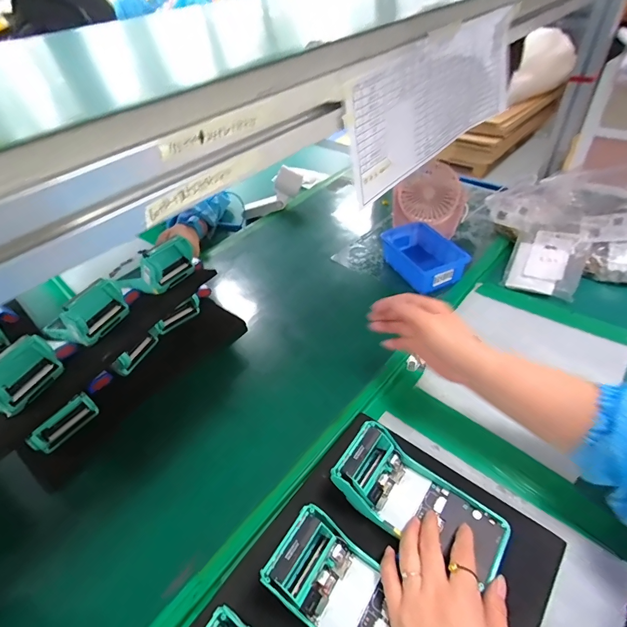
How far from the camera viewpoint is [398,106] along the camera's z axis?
325 millimetres

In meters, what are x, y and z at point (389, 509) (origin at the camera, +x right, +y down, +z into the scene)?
(0.082, 0.213, 0.403)

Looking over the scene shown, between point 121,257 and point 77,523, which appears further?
point 121,257

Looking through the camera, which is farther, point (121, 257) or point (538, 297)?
point (121, 257)

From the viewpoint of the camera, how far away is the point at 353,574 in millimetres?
360

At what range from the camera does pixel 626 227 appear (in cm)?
65.2

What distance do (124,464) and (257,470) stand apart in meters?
0.205

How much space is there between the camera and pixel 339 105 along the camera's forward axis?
275 mm

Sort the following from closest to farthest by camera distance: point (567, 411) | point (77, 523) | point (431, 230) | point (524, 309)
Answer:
point (567, 411) → point (77, 523) → point (524, 309) → point (431, 230)

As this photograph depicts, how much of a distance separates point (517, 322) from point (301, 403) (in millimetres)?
399

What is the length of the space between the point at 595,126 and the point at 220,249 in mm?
748

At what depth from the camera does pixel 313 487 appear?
0.434 meters

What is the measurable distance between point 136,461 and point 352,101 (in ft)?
1.809

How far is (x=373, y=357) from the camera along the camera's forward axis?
65.4 cm

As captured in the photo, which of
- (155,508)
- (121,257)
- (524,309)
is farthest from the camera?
(121,257)

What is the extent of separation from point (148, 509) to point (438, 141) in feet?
2.003

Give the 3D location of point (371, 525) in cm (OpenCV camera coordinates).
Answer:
(6.2, 22.6, 39.7)

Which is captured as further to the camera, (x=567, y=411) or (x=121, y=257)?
(x=121, y=257)

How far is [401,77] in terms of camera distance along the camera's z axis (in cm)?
31.4

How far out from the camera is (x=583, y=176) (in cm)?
68.8

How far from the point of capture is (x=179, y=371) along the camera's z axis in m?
0.625

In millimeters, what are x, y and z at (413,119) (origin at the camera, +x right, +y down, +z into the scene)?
(94, -182, 349)

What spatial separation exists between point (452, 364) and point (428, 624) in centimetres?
24.0
